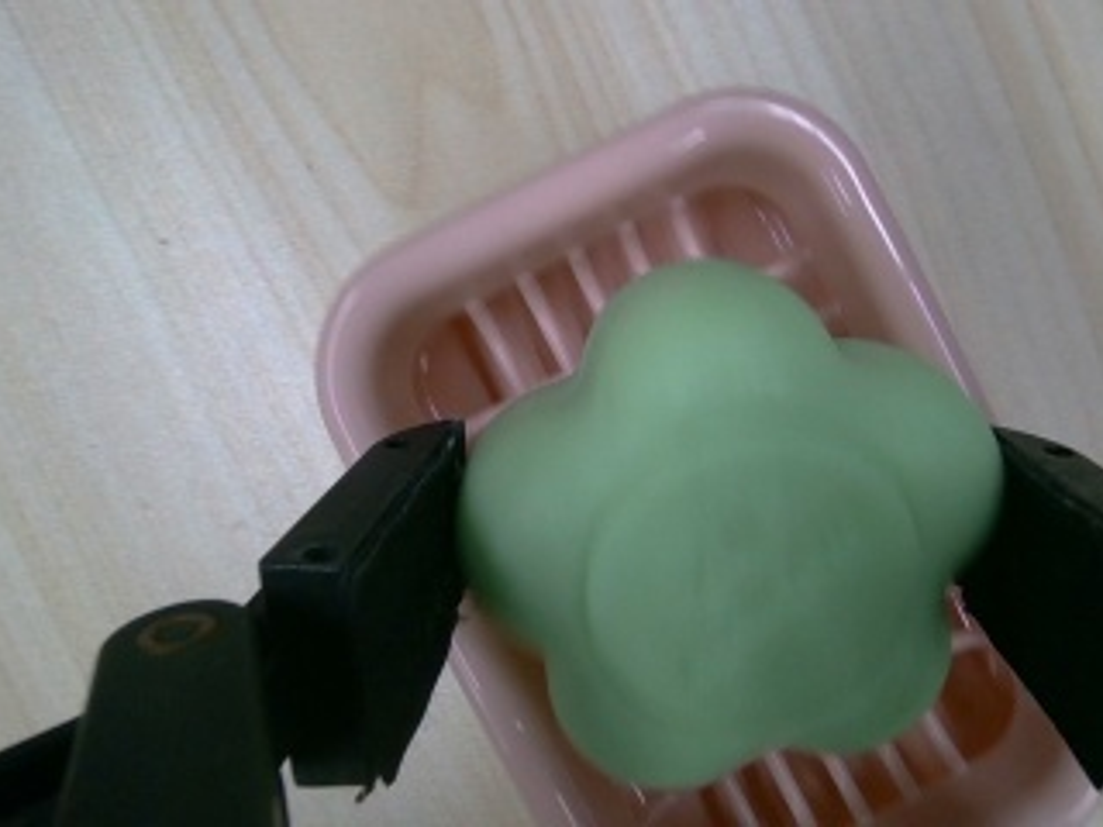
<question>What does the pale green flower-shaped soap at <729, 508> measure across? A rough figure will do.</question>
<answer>approx. 5 centimetres</answer>
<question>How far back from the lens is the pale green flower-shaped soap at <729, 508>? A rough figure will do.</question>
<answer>approx. 7 centimetres</answer>
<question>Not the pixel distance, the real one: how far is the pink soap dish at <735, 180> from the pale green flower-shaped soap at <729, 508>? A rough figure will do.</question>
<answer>approx. 6 centimetres</answer>
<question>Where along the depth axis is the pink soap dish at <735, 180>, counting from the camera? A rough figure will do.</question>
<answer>approx. 11 centimetres</answer>
